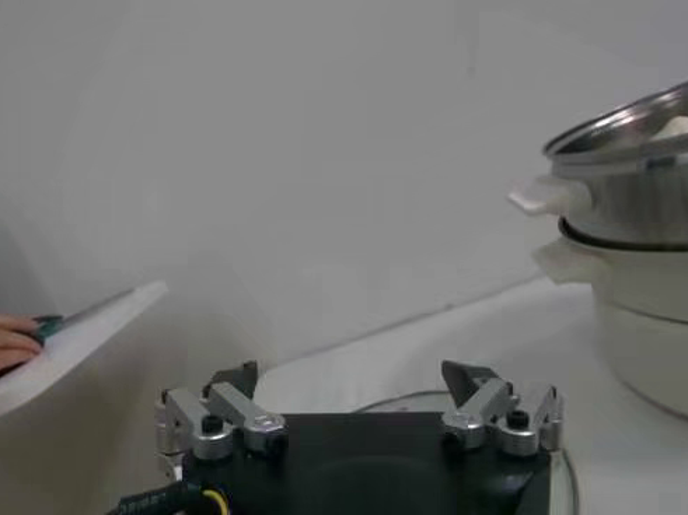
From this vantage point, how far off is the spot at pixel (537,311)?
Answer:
24.0 inches.
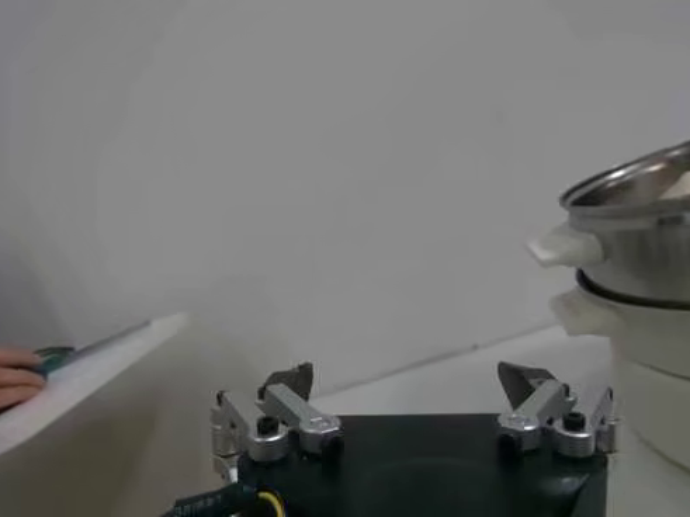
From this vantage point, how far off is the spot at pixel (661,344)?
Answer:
11.9 inches.
